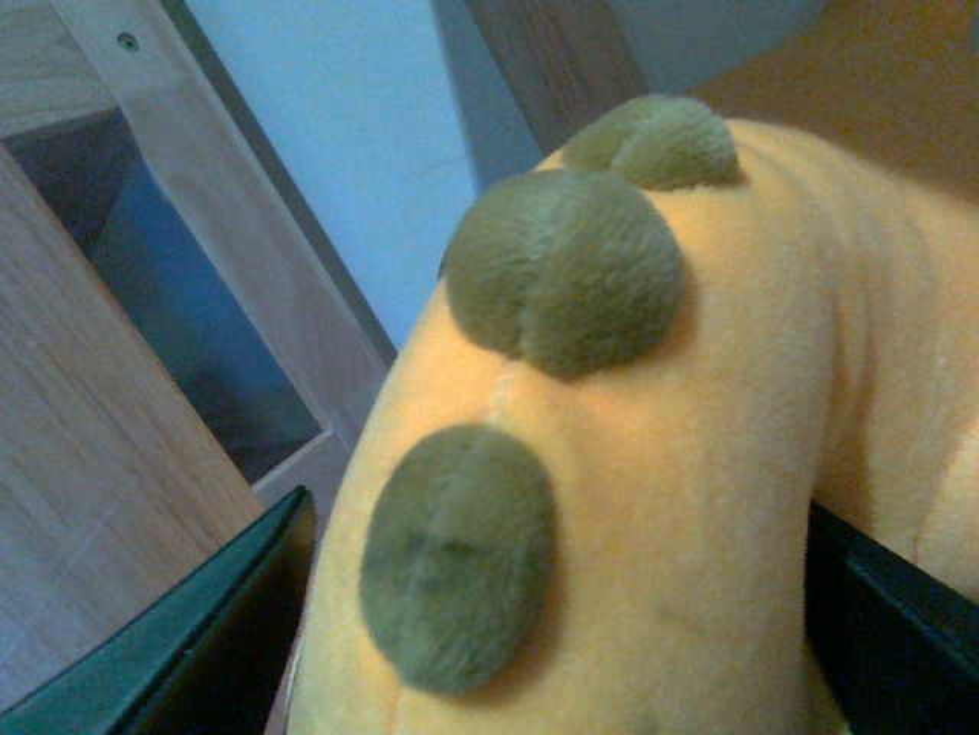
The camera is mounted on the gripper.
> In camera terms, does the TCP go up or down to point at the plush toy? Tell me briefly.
Nudge it up.
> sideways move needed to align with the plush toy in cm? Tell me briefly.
That's 1.5 cm right.
